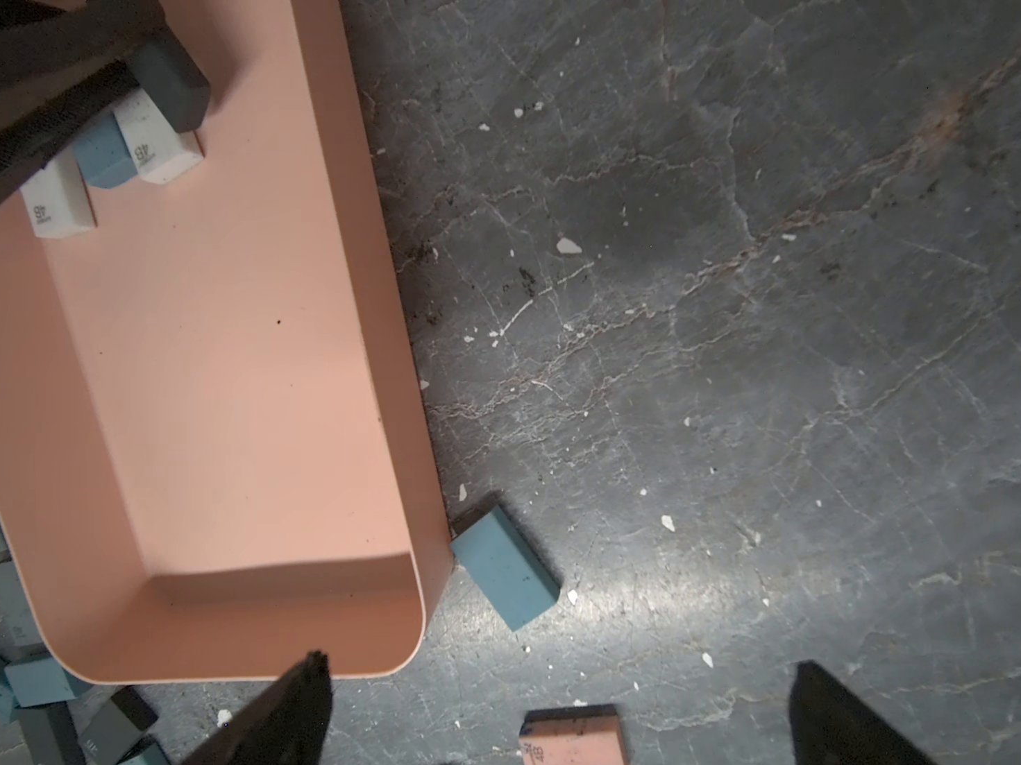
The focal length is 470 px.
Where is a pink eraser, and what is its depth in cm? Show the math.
Pixel: (576, 749)
Edge pixels: (522, 756), (624, 750)
Apparent span = √((624 − 522)² + (756 − 750)²) = 102 px
Physical span ≈ 4.5 cm
Distance = focal length × physical span / apparent span = 470 × 4.5 / 102 = 20.7 cm
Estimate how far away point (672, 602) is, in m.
0.191
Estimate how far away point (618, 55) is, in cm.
16.1
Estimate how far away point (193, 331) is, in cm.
20.8
